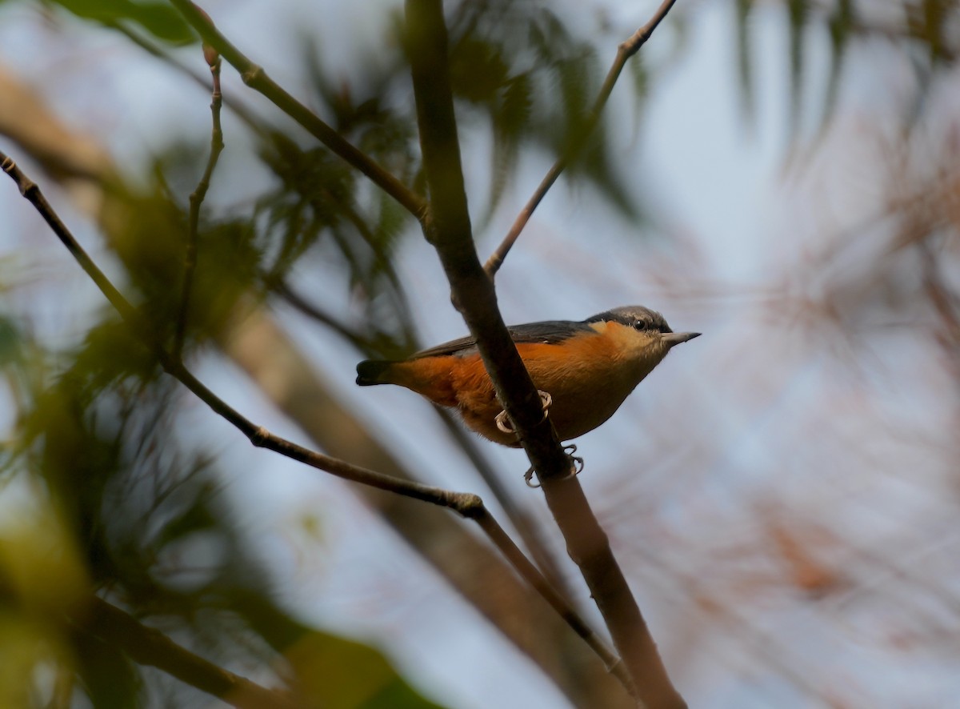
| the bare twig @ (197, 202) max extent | 108 mm |
